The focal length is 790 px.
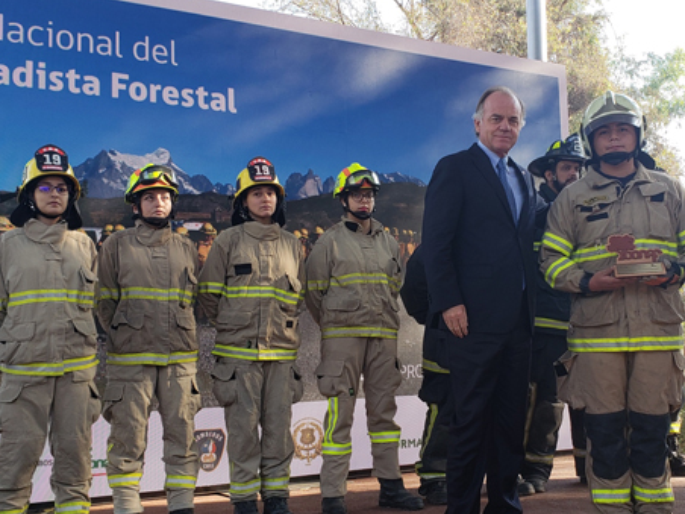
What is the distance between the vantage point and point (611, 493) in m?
4.01

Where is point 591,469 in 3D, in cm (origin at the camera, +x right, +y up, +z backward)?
(132, -112, -413)

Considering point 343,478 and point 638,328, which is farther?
point 343,478

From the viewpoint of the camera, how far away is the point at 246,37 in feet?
23.2

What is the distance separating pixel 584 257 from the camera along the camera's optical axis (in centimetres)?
431

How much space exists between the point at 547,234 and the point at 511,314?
623mm

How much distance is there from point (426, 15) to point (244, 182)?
19670 millimetres

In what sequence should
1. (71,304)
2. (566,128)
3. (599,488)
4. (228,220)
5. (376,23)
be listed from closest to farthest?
(599,488) → (71,304) → (228,220) → (566,128) → (376,23)

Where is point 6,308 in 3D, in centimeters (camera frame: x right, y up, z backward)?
(-204, -31, -484)

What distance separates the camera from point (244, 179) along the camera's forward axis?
18.7 ft

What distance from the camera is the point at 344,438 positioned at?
18.3 feet

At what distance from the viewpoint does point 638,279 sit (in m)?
3.94

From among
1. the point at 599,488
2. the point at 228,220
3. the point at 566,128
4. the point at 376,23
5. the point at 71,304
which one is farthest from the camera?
the point at 376,23

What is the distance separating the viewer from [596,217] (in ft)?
14.0

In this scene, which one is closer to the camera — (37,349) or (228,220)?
(37,349)

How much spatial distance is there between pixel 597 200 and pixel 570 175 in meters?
2.26

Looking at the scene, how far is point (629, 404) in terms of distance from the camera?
13.5 ft

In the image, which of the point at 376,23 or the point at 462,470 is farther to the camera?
the point at 376,23

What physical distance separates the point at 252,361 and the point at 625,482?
8.22 ft

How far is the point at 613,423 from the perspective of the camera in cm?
406

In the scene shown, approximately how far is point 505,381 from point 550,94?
5.48m

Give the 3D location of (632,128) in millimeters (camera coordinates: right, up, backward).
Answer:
(1608, 714, -4303)

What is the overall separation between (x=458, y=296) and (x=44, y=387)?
2511 mm
